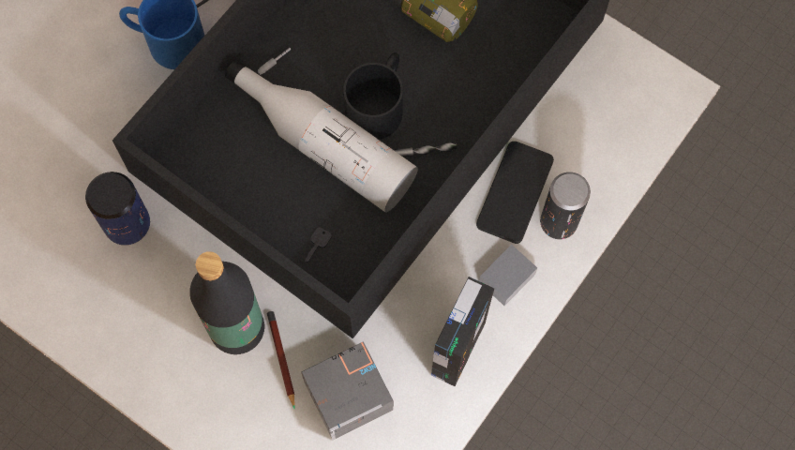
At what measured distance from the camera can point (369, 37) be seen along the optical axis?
2002 millimetres

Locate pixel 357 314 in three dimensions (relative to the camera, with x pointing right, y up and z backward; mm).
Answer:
(-52, -116, -1783)

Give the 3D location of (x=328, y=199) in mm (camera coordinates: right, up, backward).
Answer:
(-96, 36, -1924)

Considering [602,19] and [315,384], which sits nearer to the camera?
[315,384]

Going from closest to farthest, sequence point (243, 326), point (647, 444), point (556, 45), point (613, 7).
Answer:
point (243, 326), point (556, 45), point (647, 444), point (613, 7)

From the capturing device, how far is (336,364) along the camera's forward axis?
178.6 cm

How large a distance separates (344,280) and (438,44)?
381mm

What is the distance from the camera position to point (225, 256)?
74.82 inches

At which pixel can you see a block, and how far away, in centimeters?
(508,275), 185.9 centimeters

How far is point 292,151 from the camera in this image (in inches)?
76.62

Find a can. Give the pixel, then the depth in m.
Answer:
[117,208], 1.793 m

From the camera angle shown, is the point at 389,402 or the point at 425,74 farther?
the point at 425,74

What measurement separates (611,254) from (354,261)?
825 mm

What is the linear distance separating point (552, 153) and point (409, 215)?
0.736 ft

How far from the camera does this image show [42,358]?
2513mm

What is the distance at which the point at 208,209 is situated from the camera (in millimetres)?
1795

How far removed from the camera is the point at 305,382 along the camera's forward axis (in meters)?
1.821

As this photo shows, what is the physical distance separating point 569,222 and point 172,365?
56.6cm

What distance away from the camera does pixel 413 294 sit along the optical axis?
74.18 inches
